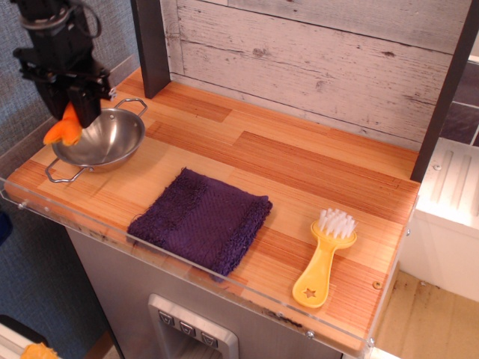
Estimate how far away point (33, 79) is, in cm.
42.3
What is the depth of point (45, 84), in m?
0.424
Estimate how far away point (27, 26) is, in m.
0.368
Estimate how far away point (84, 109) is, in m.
0.426
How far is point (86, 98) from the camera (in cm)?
42.0
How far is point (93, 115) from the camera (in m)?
0.453
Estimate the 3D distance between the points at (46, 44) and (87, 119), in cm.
7.8
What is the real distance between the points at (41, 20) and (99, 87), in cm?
7.2
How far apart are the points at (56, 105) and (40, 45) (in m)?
0.070
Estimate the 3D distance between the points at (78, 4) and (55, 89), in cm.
8.6
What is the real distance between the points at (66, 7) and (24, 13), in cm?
3.8
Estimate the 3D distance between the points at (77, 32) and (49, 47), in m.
0.030
